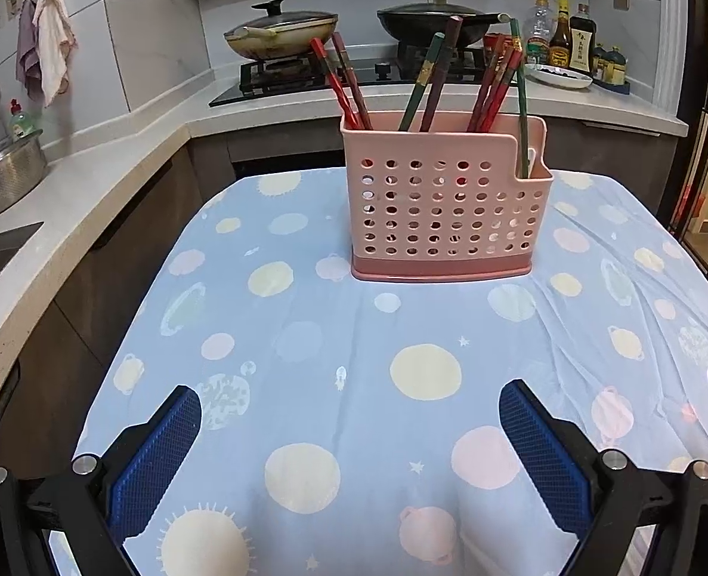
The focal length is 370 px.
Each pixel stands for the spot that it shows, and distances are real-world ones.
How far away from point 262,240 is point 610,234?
0.43 m

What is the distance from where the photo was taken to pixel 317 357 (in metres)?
0.28

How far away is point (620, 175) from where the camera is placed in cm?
76.8

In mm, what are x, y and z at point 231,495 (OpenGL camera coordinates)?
(-79, -136, -203)

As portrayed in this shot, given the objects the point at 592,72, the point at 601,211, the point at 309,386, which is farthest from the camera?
the point at 592,72

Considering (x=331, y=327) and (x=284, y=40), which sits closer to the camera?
(x=331, y=327)

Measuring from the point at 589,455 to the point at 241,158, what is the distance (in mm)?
826

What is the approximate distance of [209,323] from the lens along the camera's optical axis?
0.32 metres

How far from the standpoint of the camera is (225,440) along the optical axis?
0.767ft

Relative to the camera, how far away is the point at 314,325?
0.31 m

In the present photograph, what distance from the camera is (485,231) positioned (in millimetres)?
307

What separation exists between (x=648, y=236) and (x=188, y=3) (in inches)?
53.14

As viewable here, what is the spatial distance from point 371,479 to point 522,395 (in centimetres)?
14.6

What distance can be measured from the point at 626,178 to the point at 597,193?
1.716ft

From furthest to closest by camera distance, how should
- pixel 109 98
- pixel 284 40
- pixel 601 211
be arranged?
pixel 284 40 > pixel 109 98 > pixel 601 211

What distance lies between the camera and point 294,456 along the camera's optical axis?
0.736 ft

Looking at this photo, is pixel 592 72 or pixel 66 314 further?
pixel 592 72

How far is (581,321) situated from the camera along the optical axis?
0.947ft

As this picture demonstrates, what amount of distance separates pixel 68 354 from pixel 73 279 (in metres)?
0.10

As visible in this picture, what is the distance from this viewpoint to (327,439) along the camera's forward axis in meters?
0.23

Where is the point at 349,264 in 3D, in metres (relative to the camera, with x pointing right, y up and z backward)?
(-0.004, 0.023, -0.367)

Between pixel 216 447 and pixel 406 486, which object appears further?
pixel 216 447

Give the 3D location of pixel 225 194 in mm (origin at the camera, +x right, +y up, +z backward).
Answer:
(-186, 134, -495)
